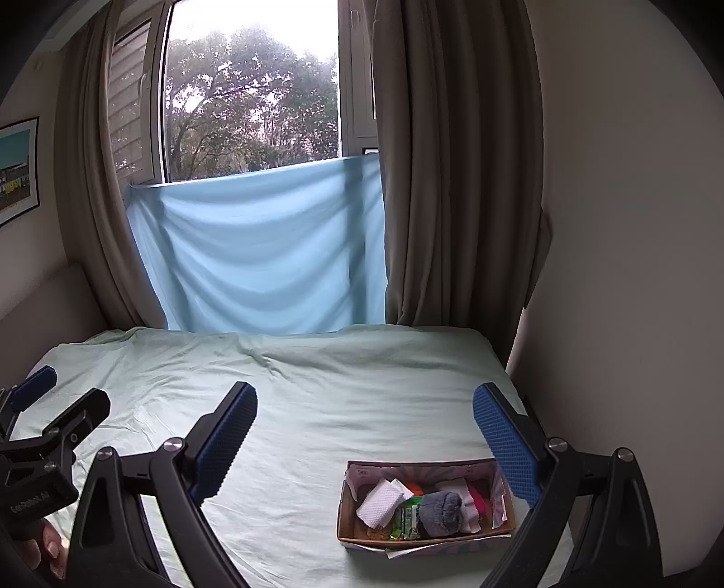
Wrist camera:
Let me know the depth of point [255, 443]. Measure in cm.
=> That's 57.2 cm.
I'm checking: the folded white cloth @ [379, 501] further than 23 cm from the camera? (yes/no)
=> Yes
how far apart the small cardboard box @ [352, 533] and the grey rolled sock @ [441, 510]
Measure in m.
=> That's roughly 0.166 m.
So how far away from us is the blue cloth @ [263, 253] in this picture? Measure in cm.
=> The blue cloth @ [263, 253] sits about 100.6 cm away.
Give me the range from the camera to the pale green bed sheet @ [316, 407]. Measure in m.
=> The depth is 0.669 m.
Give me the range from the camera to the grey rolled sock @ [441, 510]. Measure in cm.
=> 35.2 cm from the camera.
